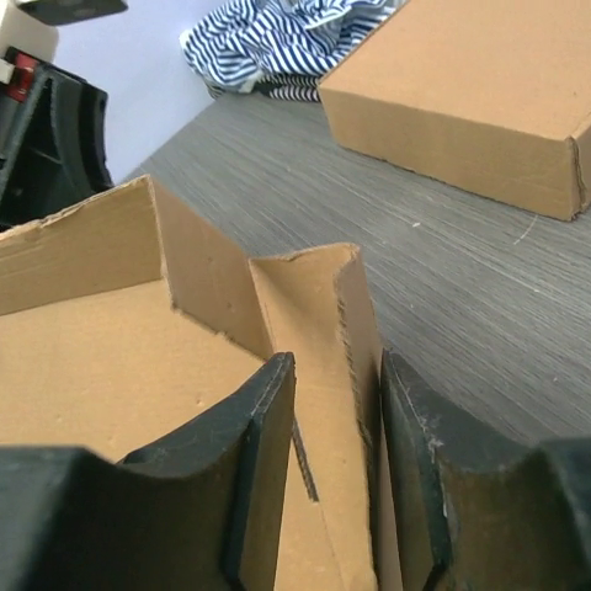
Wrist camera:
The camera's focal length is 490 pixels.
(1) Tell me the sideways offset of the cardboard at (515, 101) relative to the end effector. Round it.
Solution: right 4in
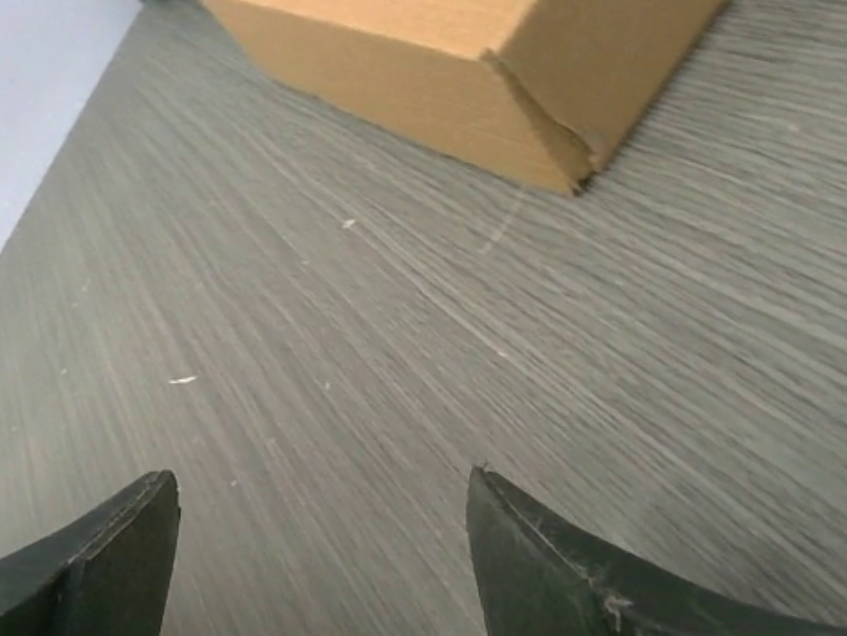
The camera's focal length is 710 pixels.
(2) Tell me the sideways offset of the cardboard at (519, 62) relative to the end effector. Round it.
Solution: right 2in
